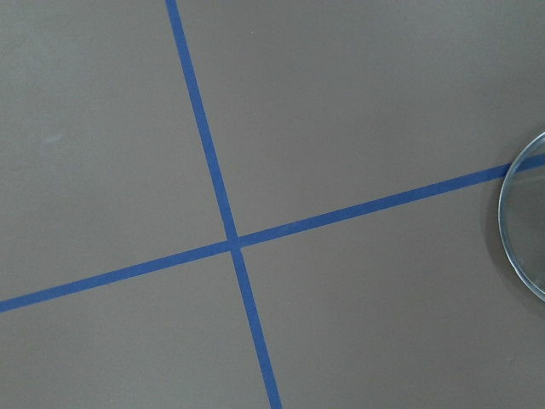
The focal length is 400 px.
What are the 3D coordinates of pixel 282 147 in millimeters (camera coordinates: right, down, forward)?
(9, -54, 367)

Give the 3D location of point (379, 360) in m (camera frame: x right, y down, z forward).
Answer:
(0.095, 0.137, 0.353)

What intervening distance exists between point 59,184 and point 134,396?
212 mm

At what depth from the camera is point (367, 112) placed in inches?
14.30

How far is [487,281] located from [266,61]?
11.14 inches

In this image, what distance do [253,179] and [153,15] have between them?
0.614 ft

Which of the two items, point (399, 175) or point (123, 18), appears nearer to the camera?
point (399, 175)

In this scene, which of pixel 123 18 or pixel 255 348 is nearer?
pixel 255 348

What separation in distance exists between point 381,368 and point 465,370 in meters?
0.073

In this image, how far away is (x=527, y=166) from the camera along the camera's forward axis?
352 mm

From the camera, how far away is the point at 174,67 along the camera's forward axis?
1.239 feet

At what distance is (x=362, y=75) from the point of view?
36.5cm

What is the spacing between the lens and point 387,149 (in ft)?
1.183

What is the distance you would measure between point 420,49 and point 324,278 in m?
0.227

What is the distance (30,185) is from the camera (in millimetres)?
381

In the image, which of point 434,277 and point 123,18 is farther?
point 123,18

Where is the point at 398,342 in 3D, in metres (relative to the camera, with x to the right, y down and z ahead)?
(0.112, 0.122, 0.352)

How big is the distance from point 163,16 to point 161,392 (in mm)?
355

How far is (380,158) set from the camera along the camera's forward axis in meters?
0.361

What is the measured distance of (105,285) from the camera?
0.371 m

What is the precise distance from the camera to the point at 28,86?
15.21 inches
